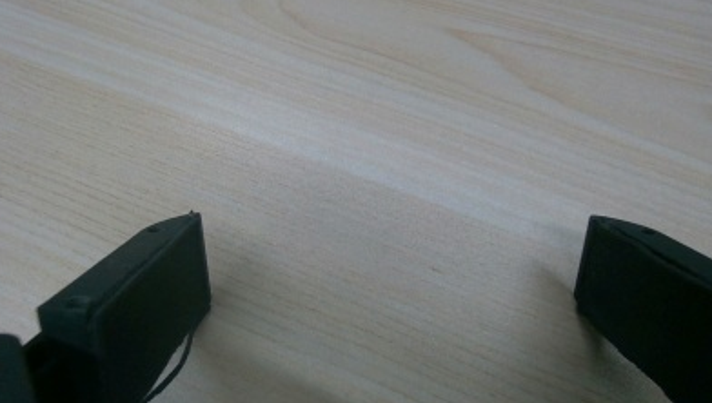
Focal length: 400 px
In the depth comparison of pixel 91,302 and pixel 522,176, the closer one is pixel 91,302.
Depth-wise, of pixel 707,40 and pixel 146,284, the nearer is pixel 146,284.
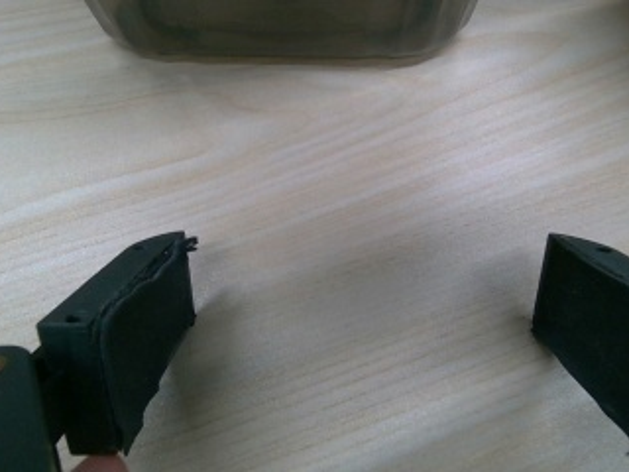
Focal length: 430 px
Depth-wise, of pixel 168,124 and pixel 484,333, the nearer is pixel 484,333.
